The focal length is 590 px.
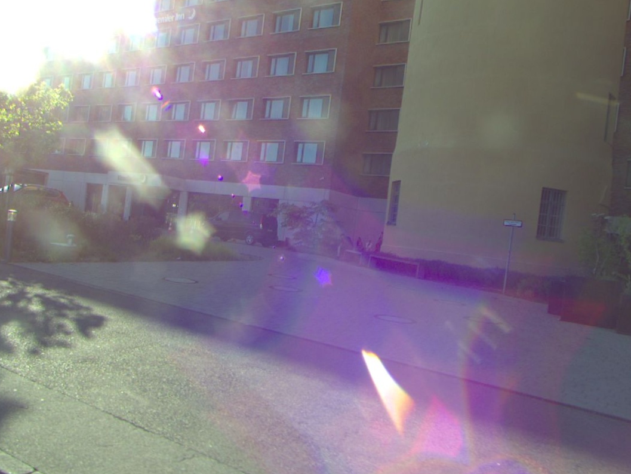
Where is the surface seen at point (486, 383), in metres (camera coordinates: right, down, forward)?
(2.04, 1.69, 7.30)

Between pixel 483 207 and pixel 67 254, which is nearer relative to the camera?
pixel 67 254

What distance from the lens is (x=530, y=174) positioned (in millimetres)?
22622

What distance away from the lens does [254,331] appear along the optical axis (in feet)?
27.5

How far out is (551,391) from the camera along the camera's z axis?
287 inches

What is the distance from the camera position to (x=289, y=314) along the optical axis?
33.6ft

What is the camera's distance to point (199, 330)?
782cm

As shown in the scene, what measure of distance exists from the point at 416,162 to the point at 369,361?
1806 cm

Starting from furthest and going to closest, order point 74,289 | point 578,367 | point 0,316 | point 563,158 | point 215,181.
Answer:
point 215,181, point 563,158, point 74,289, point 578,367, point 0,316

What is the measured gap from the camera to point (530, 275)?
21.5m

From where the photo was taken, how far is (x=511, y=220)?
20.4 m

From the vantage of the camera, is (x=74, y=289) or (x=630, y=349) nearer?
(x=74, y=289)

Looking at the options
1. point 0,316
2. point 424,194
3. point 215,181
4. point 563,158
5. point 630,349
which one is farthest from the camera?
point 215,181

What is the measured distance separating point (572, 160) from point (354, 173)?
792 inches

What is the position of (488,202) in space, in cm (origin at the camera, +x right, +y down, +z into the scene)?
(641, -122, 2280)

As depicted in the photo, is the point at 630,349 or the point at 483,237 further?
the point at 483,237

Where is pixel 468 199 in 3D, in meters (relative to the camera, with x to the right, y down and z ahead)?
(5.75, -1.38, 23.11)

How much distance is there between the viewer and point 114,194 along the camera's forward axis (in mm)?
56907

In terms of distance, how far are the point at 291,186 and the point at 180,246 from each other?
24.1 m

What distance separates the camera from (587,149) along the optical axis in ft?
76.1

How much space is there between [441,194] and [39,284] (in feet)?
56.6

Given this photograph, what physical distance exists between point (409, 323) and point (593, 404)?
4146 millimetres

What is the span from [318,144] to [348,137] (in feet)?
7.25
